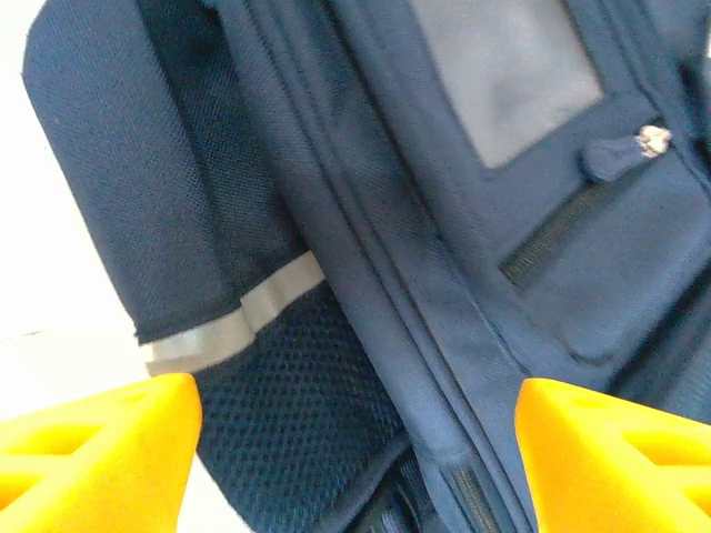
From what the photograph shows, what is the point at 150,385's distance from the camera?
0.08 m

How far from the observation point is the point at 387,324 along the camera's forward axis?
122mm

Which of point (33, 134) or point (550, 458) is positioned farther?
point (33, 134)

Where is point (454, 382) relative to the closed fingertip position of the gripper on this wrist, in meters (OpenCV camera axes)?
(0.028, 0.004, 0.028)

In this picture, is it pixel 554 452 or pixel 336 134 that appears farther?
pixel 336 134

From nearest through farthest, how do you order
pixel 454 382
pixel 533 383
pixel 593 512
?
pixel 593 512
pixel 533 383
pixel 454 382

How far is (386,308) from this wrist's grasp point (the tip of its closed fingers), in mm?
33

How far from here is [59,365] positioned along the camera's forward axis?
0.13 meters

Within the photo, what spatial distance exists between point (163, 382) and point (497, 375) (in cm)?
8.8

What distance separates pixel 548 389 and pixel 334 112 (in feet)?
0.27

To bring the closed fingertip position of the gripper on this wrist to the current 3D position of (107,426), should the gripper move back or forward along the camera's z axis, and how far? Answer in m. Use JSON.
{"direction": "back", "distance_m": 0.026}

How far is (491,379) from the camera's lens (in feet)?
0.41

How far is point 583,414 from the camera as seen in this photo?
74 millimetres

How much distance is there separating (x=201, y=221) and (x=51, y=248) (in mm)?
52

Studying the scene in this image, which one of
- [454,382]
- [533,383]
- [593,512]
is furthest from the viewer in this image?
[454,382]

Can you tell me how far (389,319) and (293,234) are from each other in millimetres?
38

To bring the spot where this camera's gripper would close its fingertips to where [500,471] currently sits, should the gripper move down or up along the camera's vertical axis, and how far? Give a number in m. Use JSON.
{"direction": "down", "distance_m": 0.030}

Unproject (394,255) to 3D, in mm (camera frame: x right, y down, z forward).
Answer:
(11, -2, 119)

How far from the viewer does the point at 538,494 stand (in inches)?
3.35

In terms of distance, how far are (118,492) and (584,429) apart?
0.240 ft

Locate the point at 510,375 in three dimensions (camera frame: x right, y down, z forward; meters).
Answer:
(0.045, 0.032, 0.125)

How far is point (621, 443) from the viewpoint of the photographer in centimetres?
6.6

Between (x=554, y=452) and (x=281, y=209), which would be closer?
(x=554, y=452)

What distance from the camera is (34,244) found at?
125 mm

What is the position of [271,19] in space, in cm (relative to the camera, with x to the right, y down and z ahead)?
(-2.1, -6.1, 10.8)

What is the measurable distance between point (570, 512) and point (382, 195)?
0.08 meters

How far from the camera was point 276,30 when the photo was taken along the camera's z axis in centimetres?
10.8
